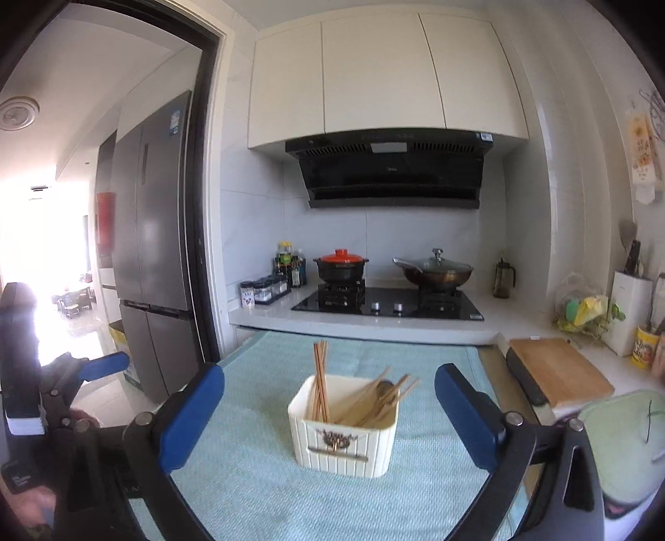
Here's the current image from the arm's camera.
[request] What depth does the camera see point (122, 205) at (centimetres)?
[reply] It's 107.5 cm away.
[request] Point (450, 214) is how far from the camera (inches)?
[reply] Approximately 46.4 in.
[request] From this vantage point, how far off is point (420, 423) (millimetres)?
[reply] I'd estimate 449 mm.
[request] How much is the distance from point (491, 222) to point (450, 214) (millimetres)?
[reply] About 233 mm apart.
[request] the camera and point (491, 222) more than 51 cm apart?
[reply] yes
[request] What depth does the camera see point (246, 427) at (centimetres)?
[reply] 45.3 cm or so.
